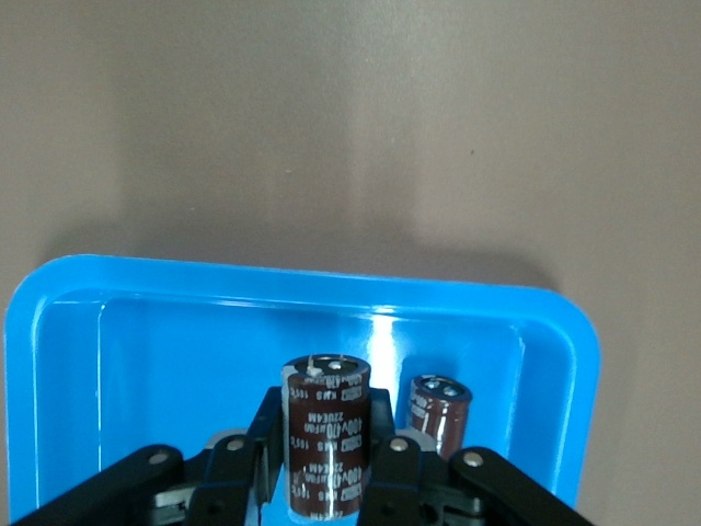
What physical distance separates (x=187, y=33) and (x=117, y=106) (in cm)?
4.7

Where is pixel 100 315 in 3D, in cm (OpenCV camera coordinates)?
(-12.3, 2.3, 20.5)

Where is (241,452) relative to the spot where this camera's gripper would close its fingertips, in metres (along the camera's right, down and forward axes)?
(-0.020, -0.012, -0.049)

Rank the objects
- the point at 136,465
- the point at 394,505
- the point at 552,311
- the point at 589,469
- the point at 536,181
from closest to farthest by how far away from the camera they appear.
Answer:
the point at 394,505
the point at 136,465
the point at 552,311
the point at 536,181
the point at 589,469

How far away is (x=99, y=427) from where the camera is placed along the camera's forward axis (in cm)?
21.5

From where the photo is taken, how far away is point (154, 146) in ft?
0.656

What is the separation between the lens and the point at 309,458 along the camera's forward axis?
5.01 inches

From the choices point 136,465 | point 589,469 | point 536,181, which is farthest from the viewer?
point 589,469

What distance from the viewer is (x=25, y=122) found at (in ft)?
0.642

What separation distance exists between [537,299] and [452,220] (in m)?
0.055

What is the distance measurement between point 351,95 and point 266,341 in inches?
4.98

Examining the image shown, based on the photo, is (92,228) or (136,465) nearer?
(136,465)

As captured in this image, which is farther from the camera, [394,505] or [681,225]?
[681,225]

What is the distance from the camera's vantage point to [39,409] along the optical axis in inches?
7.31

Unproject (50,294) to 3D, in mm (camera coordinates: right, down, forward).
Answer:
(-126, 11, 175)

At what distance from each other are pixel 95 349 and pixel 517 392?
216 millimetres

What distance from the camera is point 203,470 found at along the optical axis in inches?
4.46

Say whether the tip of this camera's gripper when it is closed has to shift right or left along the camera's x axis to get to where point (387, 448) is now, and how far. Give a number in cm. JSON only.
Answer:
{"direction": "right", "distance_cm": 1.9}

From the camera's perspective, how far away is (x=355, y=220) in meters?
0.209

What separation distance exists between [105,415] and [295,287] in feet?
0.419

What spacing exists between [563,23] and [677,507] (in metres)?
0.270

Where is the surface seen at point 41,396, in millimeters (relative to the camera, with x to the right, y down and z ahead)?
(-137, 56, 185)

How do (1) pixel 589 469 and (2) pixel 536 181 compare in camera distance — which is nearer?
(2) pixel 536 181

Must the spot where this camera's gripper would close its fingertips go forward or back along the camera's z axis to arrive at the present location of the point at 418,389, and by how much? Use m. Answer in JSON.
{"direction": "forward", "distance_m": 0.038}

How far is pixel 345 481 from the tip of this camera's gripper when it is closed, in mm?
37

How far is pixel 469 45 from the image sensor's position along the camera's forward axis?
199mm

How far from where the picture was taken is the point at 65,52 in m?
0.192
